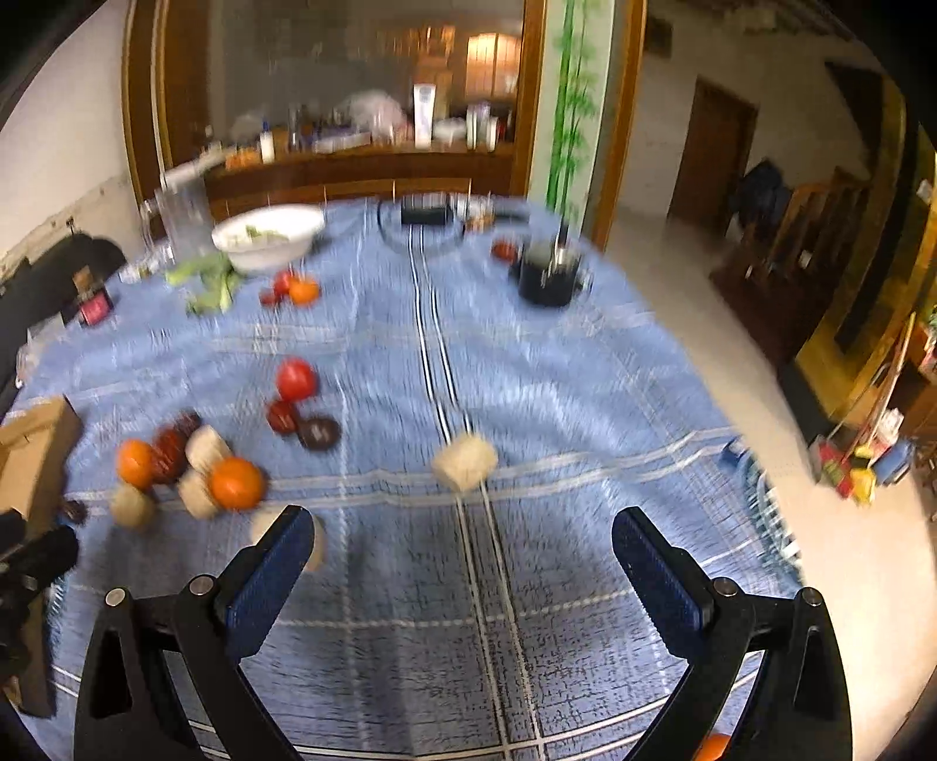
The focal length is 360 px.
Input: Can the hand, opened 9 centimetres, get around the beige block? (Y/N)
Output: Y
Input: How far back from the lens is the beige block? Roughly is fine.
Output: 20 centimetres
